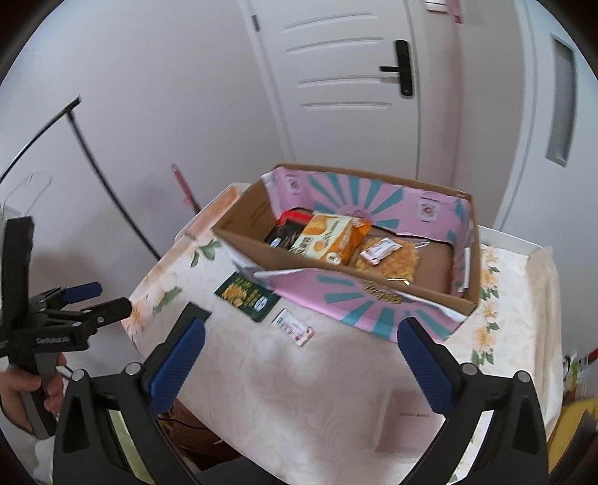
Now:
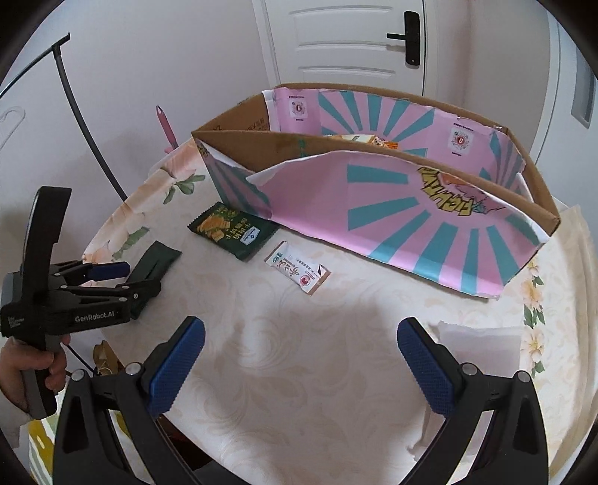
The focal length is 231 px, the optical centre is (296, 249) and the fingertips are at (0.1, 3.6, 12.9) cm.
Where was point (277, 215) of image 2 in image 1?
[279, 289]
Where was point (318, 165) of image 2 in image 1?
[298, 271]
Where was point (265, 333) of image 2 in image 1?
[272, 371]
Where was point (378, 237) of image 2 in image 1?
[346, 309]
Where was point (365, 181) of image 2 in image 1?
[330, 282]
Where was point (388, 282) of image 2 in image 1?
[354, 338]
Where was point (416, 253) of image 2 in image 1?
[374, 319]
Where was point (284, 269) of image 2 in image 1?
[284, 329]
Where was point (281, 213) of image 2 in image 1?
[281, 289]
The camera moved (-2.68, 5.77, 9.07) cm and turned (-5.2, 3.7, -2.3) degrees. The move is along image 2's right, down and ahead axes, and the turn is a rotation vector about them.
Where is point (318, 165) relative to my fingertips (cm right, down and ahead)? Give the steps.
Match in image 1: (298, 271)
Lens distortion: small
Corrected for the turn = (298, 271) rotated by (5.2, -3.7, 2.3) degrees = (283, 250)
Disparity in y = 250 - 165 = 85 px
Pixels from centre = 250 - 249 = 1 px
Depth = (focal length * move down - pixels from centre * move ahead) / disparity = (231 * 5.77 - 1 * 9.07) / 85 = (1332.87 - 9.07) / 85 = 1323.8 / 85 = 15.6 cm
Right of the camera: about 1.5 cm
Down from the camera: about -6.0 cm
From the fingertips = (right, down, depth) - fingertips = (1.5, -6.0, 15.6) - (0.1, 3.6, 12.9) = (1.4, -9.6, 2.7) cm
Between the fingers? no
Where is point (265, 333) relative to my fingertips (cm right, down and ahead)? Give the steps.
Match in image 1: (272, 371)
Lens distortion: too large to triangulate
Depth by eye: about 16.1 cm
Right of the camera: about -2.3 cm
Down from the camera: about 6.2 cm
From the fingertips = (right, down, depth) - fingertips = (-2.3, 6.2, 16.1) - (0.1, 3.6, 12.9) = (-2.4, 2.6, 3.2) cm
Between the fingers? no
